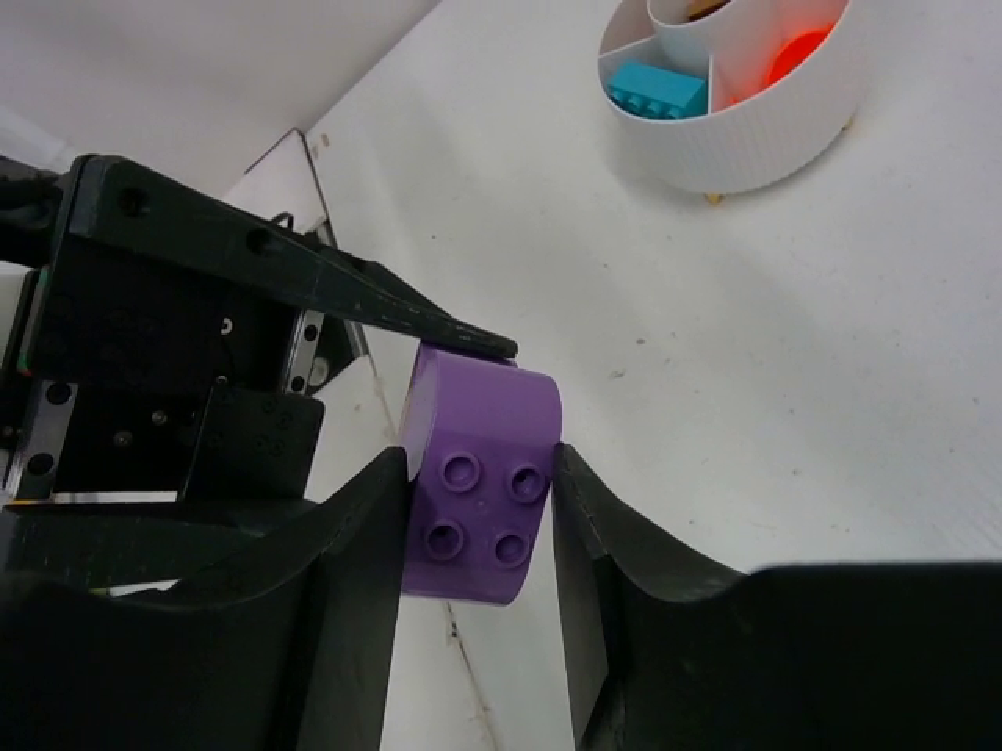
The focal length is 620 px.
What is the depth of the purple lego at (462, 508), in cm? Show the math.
Physical span ≈ 5.8 cm
Edges: (444, 596), (495, 362)
Span in the image = √((495 - 444)² + (596 - 362)²) = 239 px
Distance = focal length · physical span / span in the image = 620 · 5.8 / 239 = 15.0 cm
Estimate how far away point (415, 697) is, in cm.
41.3
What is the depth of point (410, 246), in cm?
58.2
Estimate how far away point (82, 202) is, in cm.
15.4
